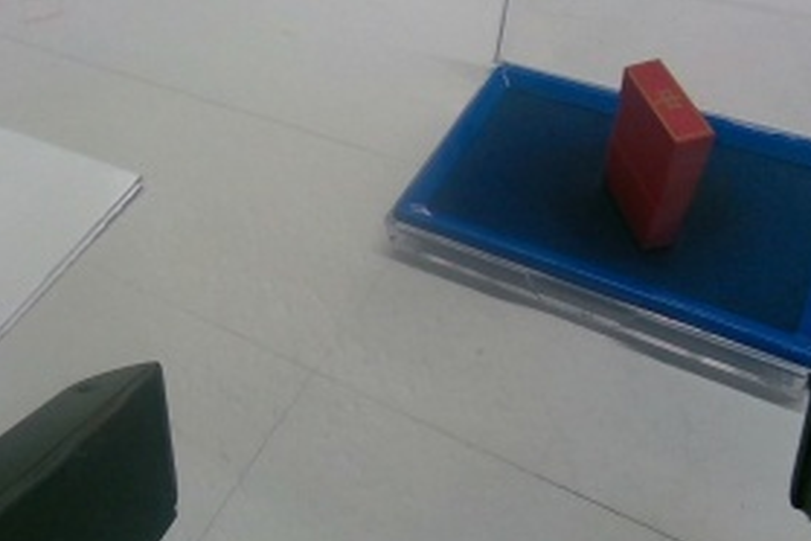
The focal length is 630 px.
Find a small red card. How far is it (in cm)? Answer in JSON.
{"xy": [661, 141], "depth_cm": 16.3}
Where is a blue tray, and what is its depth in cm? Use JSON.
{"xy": [507, 196], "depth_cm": 20.9}
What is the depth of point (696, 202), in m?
0.200
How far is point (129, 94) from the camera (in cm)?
28.2
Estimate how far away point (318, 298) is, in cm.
21.4
